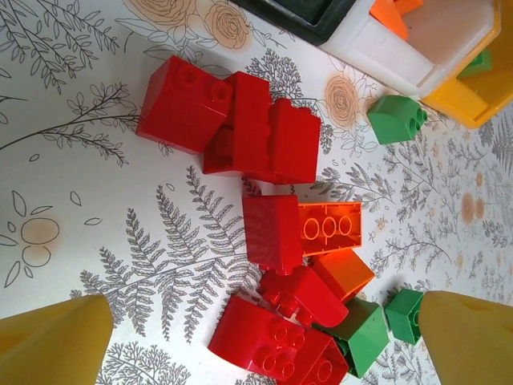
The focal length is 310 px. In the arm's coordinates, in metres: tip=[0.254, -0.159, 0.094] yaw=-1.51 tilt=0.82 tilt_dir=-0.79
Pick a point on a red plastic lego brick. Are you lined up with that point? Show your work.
Red plastic lego brick: at (187, 102)
Where the gripper would land, going straight down: (165, 269)
Gap right in the picture ≈ -0.001 m
Gap up in the picture ≈ 0.076 m
Picture right, in the arm's axes = (cos(yaw), sin(yaw)) = (cos(-1.51), sin(-1.51)) = (0.061, -0.998)
Picture up, in the arm's axes = (-sin(yaw), cos(yaw)) = (0.998, 0.061)
Move = gap right × picture right + gap up × picture up = -0.001 × (0.061, -0.998) + 0.076 × (0.998, 0.061) = (0.076, 0.006) m
New position = tip + move = (0.254, -0.159) + (0.076, 0.006) = (0.330, -0.153) m
Length of the move = √(0.076² + 0.006²) = 0.076 m
Lined up (within 0.02 m)? 0.076 ≥ 0.02, so no
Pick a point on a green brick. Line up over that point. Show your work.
Green brick: at (403, 309)
Where the gripper would land, going straight down: (165, 269)
Gap right in the picture ≈ 0.197 m
Gap up in the picture ≈ -0.056 m
Picture right, in the arm's axes = (cos(yaw), sin(yaw)) = (cos(-1.51), sin(-1.51)) = (0.061, -0.998)
Picture up, in the arm's axes = (-sin(yaw), cos(yaw)) = (0.998, 0.061)
Move = gap right × picture right + gap up × picture up = 0.197 × (0.061, -0.998) + (-0.056) × (0.998, 0.061) = (-0.044, -0.200) m
New position = tip + move = (0.254, -0.159) + (-0.044, -0.200) = (0.210, -0.359) m
Length of the move = √((-0.044)² + (-0.200)²) = 0.205 m
Lined up to begin with (within 0.02 m)? 0.205 ≥ 0.02, so no
